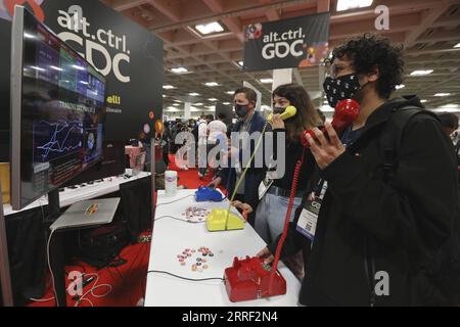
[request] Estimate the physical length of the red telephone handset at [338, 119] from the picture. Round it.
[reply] approximately 19cm
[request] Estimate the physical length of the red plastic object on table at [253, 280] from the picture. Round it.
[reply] approximately 19cm
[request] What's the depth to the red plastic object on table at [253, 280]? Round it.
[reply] approximately 89cm
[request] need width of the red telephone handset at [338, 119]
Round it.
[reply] approximately 6cm
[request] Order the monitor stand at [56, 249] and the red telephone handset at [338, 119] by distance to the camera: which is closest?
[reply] the red telephone handset
